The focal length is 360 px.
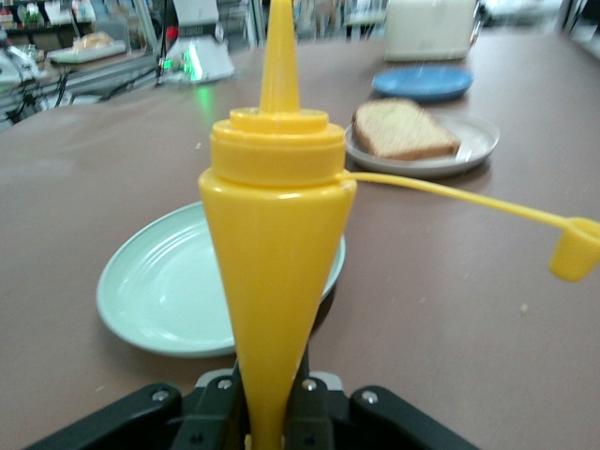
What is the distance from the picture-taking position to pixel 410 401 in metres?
0.209

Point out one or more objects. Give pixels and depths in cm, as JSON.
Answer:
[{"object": "bottle", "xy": [276, 235], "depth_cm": 8.5}]

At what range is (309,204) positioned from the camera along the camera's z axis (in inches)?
3.32

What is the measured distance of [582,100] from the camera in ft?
2.023

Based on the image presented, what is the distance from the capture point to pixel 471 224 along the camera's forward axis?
34.8cm

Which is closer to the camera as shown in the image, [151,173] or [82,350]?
[82,350]

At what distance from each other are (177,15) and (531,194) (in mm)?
984

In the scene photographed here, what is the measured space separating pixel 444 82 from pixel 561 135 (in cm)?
29.9

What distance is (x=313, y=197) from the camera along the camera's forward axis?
0.085 meters

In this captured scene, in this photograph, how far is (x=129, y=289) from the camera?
0.294 meters

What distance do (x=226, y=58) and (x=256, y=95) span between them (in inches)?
11.31

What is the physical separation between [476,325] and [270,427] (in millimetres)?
185

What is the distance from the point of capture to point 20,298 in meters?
0.319

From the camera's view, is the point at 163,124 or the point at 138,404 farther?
the point at 163,124

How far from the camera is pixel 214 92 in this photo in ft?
3.010

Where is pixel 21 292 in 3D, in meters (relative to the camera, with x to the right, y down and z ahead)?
(-0.256, 0.059, 0.326)

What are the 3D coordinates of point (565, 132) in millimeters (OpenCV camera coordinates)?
(375, -134, 512)

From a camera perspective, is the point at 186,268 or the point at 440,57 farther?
the point at 440,57
